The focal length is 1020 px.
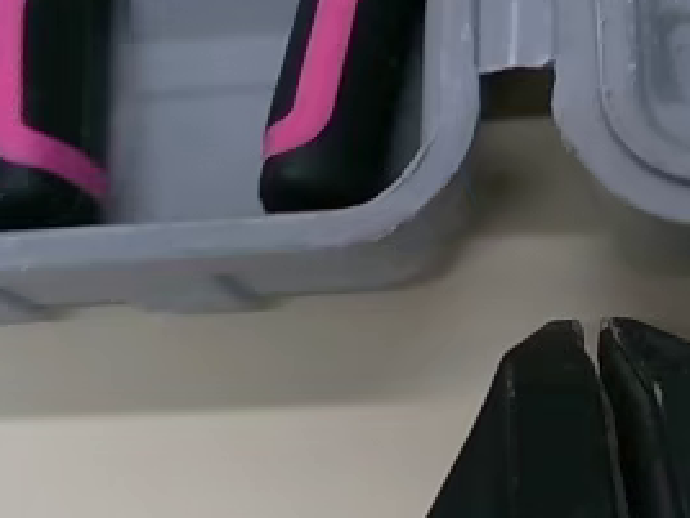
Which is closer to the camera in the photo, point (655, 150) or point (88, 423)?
point (655, 150)

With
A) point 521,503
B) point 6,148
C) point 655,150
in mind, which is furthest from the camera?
point 6,148

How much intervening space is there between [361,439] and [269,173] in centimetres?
3.1

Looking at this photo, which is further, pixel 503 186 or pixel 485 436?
pixel 503 186

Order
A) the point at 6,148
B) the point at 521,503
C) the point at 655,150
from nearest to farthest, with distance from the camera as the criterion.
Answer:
the point at 521,503
the point at 655,150
the point at 6,148

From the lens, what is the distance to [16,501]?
0.399 feet

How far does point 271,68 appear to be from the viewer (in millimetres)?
128

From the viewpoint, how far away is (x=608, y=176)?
94 millimetres

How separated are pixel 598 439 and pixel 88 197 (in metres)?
0.069

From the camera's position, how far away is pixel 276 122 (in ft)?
0.355

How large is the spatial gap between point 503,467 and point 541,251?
48mm

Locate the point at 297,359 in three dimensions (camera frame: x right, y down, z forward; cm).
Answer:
(-0.5, 1.1, 11.8)

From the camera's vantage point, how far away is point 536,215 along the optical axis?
4.58 inches

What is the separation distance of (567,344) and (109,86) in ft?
0.230

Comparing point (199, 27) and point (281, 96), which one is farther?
point (199, 27)

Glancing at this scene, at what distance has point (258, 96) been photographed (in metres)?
0.127

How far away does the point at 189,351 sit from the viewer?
122 mm

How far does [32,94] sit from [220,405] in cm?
4.0

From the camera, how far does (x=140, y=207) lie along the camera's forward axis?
0.126 metres

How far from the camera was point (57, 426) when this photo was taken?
0.124 metres

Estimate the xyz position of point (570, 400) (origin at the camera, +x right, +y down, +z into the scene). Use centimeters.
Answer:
(1.8, 1.1, 7.8)

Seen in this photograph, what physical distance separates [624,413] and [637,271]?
0.034 meters

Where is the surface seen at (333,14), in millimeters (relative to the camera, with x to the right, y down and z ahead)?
(-1, -26, 110)
